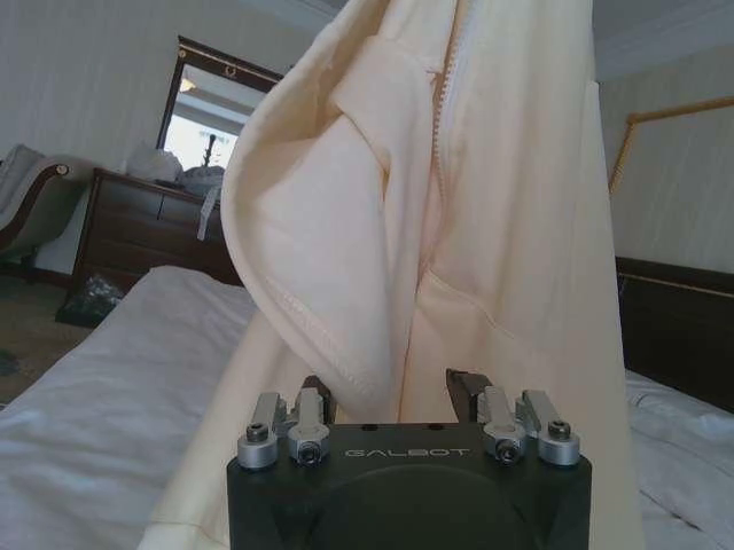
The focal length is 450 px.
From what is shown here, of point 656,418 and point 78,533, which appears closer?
point 78,533

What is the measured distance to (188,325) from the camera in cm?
103.5

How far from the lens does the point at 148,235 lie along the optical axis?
285.6 cm

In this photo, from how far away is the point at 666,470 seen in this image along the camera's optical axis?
87.1 cm

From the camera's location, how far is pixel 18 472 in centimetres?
42.2

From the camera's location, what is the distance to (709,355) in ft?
5.919

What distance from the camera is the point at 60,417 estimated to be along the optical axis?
0.540 metres

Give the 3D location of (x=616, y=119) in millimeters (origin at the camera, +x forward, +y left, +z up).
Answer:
(2639, -1448, 946)

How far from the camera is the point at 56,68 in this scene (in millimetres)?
2959

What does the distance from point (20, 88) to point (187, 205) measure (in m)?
1.352

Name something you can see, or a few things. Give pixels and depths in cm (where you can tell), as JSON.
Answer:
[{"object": "clothes", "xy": [494, 206]}, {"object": "dark dresser", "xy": [139, 224], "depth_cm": 283.0}]

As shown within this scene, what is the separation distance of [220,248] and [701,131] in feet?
8.930

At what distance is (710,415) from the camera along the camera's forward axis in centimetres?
150.0

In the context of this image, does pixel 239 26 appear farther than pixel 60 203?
Yes

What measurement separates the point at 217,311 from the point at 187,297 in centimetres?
11.4

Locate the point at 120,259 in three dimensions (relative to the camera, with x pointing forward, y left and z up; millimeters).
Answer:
(2834, 1570, 133)

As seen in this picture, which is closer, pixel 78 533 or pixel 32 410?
pixel 78 533

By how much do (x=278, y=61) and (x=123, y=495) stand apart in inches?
137.64
